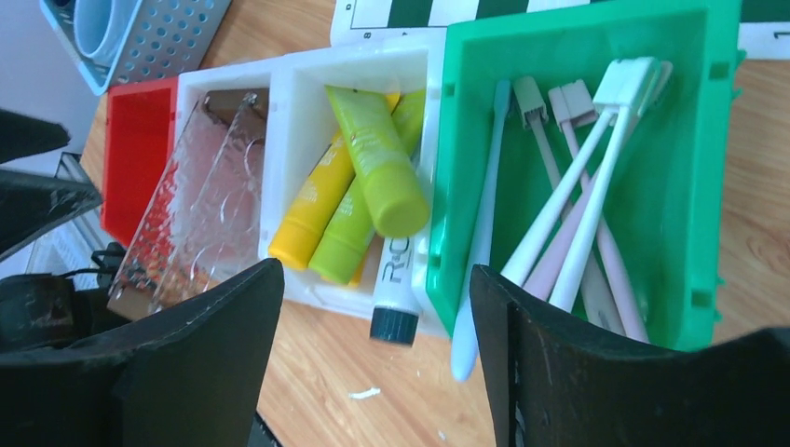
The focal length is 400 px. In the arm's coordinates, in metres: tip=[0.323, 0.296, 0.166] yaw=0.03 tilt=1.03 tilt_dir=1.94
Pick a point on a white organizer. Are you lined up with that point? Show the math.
White organizer: pixel (396, 64)
Going straight down, the gripper lands at: (445, 262)
Offset right in the picture ≈ -0.034 m
Offset up in the picture ≈ 0.118 m
Picture right, in the arm's axes = (cos(yaw), sin(yaw)) = (cos(0.03), sin(0.03)) = (1.000, 0.030)
Picture up, in the arm's axes = (-sin(yaw), cos(yaw)) = (-0.030, 1.000)
Move = offset right · picture right + offset up · picture up = -0.034 · (1.000, 0.030) + 0.118 · (-0.030, 1.000) = (-0.038, 0.117) m
Goal = tip + move = (0.323, 0.296) + (-0.038, 0.117) = (0.285, 0.413) m
Distance to move = √((-0.038)² + 0.117²) = 0.123 m
Lined up (within 0.02 m)? 0.123 ≥ 0.02, so no
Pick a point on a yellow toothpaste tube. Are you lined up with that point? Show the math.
Yellow toothpaste tube: pixel (314, 205)
Going straight down, the gripper lands at: (445, 262)
Offset right in the picture ≈ -0.093 m
Offset up in the picture ≈ 0.036 m
Picture right, in the arm's axes = (cos(yaw), sin(yaw)) = (cos(0.03), sin(0.03)) = (1.000, 0.030)
Picture up, in the arm's axes = (-sin(yaw), cos(yaw)) = (-0.030, 1.000)
Move = offset right · picture right + offset up · picture up = -0.093 · (1.000, 0.030) + 0.036 · (-0.030, 1.000) = (-0.094, 0.033) m
Goal = tip + move = (0.323, 0.296) + (-0.094, 0.033) = (0.229, 0.329) m
Distance to move = √((-0.094)² + 0.033²) = 0.100 m
Lined up (within 0.02 m)? 0.100 ≥ 0.02, so no
